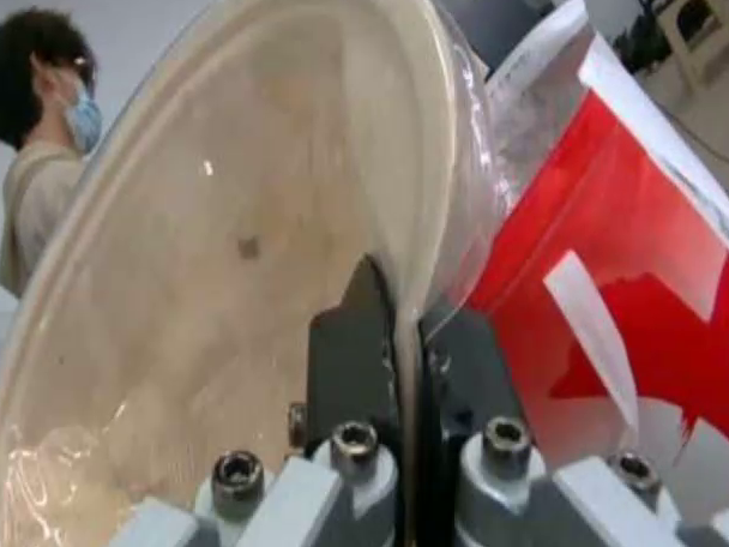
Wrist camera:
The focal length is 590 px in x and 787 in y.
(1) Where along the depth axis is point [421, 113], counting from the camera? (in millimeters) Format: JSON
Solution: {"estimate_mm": 131}
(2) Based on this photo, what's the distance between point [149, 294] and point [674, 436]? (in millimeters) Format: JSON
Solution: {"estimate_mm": 367}
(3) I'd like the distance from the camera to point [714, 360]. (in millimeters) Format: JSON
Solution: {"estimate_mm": 399}
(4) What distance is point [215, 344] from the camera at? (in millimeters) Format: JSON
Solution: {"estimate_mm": 195}
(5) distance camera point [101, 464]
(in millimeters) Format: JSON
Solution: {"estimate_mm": 192}
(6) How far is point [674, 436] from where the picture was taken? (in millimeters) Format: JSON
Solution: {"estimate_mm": 408}
